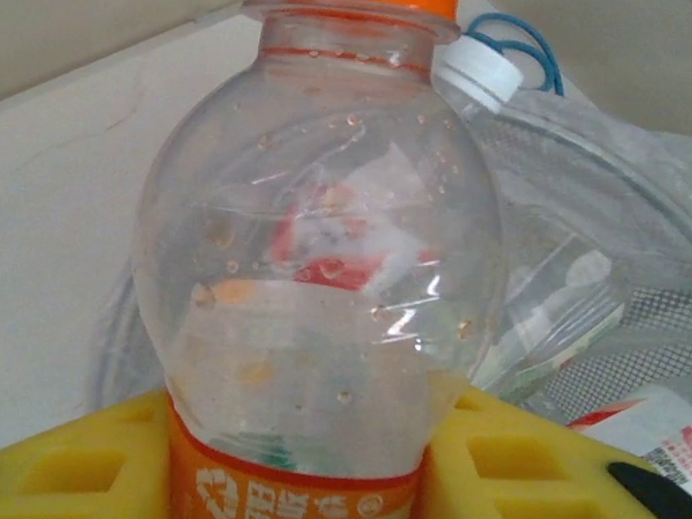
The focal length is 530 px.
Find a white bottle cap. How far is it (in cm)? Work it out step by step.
Pixel: (472, 66)
Edges: (466, 93), (494, 50)
Span in pixels = √((494 - 466)² + (93 - 50)²) = 51 px
Real span ≈ 1.9 cm
Distance = focal length × real span / span in pixels = 530 × 1.9 / 51 = 19.7 cm
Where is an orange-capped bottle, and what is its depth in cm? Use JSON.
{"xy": [319, 268], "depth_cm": 5.7}
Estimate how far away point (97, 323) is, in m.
0.442
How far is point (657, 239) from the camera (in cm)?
23.3
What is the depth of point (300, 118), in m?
0.065
